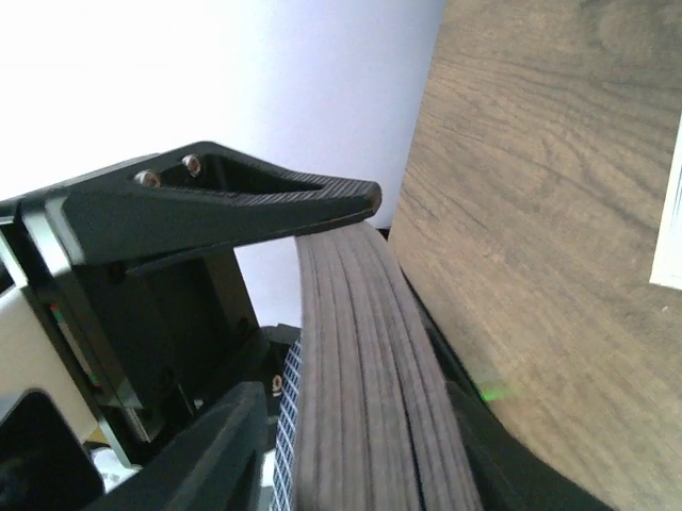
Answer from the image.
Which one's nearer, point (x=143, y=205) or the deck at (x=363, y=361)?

The closer one is the deck at (x=363, y=361).

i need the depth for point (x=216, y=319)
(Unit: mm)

Close to 163mm.

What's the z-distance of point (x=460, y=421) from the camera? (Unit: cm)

It's 6.4cm away.

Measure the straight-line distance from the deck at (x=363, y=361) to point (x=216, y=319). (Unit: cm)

I get 10.3cm.

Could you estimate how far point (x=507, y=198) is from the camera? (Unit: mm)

About 319mm from the camera.

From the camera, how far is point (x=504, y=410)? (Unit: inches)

Estimated at 12.4in.

